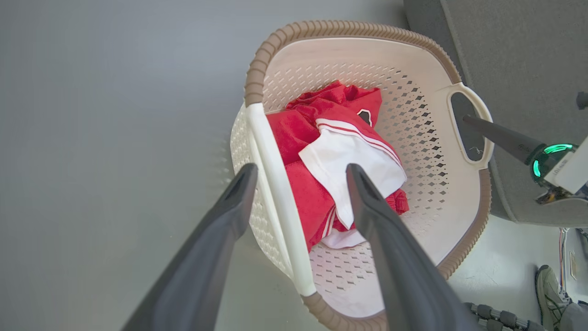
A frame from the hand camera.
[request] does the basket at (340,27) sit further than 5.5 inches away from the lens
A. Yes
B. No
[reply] A
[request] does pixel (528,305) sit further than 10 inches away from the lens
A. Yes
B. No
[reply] A
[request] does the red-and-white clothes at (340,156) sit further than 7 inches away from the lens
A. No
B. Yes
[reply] B
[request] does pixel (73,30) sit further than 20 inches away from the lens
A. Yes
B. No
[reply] B
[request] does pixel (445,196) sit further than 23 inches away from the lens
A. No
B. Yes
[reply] A
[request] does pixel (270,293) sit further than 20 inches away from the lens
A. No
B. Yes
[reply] A
